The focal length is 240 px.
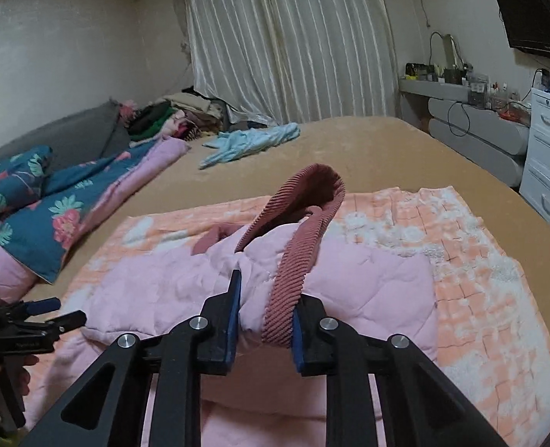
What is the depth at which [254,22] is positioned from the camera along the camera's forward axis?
5.936 feet

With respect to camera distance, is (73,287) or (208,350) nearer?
(208,350)

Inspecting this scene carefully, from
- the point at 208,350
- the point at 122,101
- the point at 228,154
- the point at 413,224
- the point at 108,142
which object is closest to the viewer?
the point at 208,350

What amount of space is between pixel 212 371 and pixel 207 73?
2.775 meters

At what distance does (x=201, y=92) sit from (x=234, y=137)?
63.44 inches

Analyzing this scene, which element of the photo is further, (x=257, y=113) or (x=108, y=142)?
(x=257, y=113)

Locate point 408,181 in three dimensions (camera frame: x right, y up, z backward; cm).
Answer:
(36.4, 11.3, -56.5)

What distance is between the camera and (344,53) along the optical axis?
76.66 inches

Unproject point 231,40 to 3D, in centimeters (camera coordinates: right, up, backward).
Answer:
(-44.3, 196.0, -194.7)

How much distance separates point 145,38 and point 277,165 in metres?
2.925

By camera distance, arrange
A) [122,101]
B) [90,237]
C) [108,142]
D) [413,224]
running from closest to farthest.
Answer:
[413,224]
[90,237]
[108,142]
[122,101]

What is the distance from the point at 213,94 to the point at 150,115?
0.843 meters

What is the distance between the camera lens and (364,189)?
0.574 meters

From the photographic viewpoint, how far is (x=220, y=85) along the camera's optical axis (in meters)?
2.254

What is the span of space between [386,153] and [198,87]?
7.416ft

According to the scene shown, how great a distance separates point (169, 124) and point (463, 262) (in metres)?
2.053

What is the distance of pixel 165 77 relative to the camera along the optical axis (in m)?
2.248

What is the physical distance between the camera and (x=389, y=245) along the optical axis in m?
0.380

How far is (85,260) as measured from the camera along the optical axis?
0.540 meters

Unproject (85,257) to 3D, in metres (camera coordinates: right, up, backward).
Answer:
(-0.584, -0.111, -0.553)

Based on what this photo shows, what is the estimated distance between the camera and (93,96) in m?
1.500

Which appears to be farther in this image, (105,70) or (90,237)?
(105,70)

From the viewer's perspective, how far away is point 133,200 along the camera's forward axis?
0.867 metres
